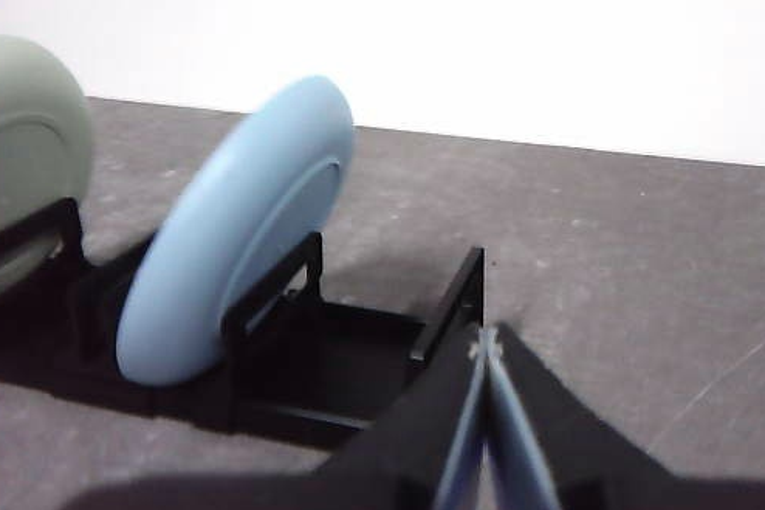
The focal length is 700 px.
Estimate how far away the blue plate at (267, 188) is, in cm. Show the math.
Real size ≈ 18.0 cm
Opposite edges: (124, 374), (341, 95)
Size in the image = √((341 - 124)² + (374 - 95)²) = 353 px
Depth = focal length × real size / size in the image = 700 × 18.0 / 353 = 35.7 cm
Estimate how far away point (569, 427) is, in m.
0.090
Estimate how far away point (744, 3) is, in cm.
73.0
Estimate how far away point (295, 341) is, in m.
0.462
